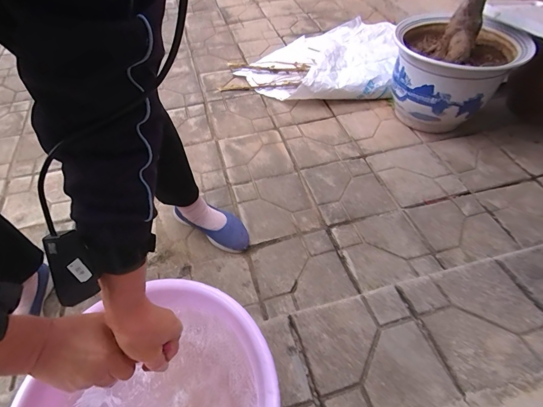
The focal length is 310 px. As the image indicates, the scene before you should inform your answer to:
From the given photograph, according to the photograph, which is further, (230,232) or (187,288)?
(230,232)

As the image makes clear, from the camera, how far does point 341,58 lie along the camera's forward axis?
138.8 centimetres

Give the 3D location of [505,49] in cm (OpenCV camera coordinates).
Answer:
(76.2, -50.5, 105.2)

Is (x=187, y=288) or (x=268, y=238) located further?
(x=268, y=238)

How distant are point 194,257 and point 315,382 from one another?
17.92 inches

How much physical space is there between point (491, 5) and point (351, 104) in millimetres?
527

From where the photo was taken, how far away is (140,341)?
34.0cm

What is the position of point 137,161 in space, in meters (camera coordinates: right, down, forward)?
(-0.126, -0.040, 0.286)

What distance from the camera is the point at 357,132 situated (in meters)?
1.186

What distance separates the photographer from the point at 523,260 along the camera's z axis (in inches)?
27.88

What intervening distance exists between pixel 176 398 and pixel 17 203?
88.3 centimetres

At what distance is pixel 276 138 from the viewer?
3.840 ft

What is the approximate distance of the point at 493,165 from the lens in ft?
3.496

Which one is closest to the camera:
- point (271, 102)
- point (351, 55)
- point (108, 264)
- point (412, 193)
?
point (108, 264)

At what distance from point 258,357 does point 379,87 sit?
45.41 inches

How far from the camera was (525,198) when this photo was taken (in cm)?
98.6

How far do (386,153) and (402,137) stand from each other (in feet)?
0.420

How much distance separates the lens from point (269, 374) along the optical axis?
17.44 inches

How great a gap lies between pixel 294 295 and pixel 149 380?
395mm

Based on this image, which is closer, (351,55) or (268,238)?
(268,238)

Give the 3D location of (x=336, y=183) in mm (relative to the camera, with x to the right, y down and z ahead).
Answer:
(210, -65, 1025)

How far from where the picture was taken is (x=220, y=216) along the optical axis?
87.7cm

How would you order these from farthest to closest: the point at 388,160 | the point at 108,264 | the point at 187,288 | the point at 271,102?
the point at 271,102
the point at 388,160
the point at 187,288
the point at 108,264
